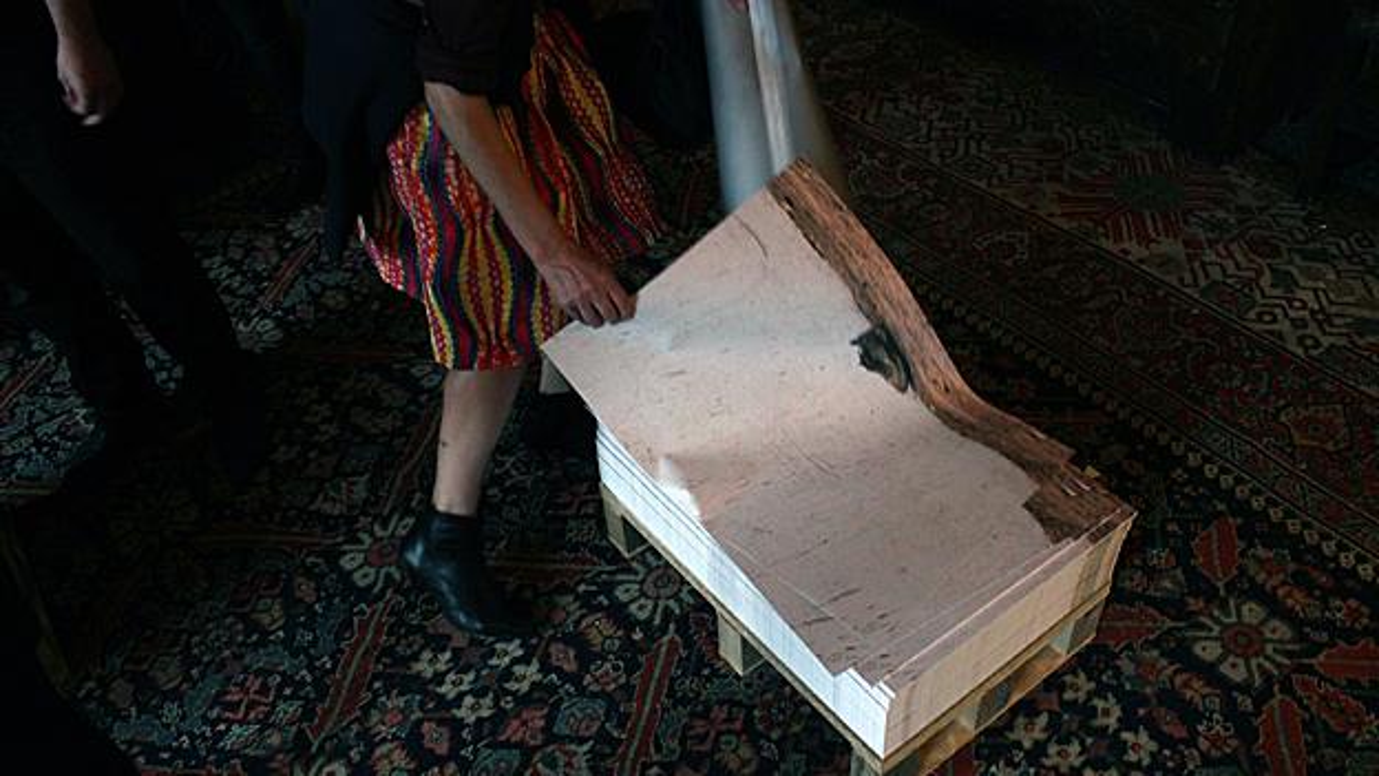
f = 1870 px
Operator: checking depth order, point <3, 5> or point <953, 257> nearer the camera? Answer in a sentence.
Robot: The nearer one is point <3, 5>.
Operator: How far back is point <1262, 255> relative to the patterned skirt at pixel <471, 233>, as seen by the camera? Answer in a sentence.
Robot: Point <1262, 255> is farther by 95 cm.
Operator: The shoe at pixel <460, 575> — depth? Tell me briefly.
Robot: Roughly 275 cm from the viewpoint.
Operator: Depth to point <719, 273>, please. Answer in a sentence.
Robot: It's roughly 245 cm from the lens.
Operator: Can you measure the patterned skirt at pixel <471, 233> to the shoe at pixel <460, 575>? Tell me briefly.
Robot: ~56 cm
Operator: What's the spatial distance between point <719, 273> and point <953, 257>? Tell me briefly.
Robot: Approximately 111 cm.
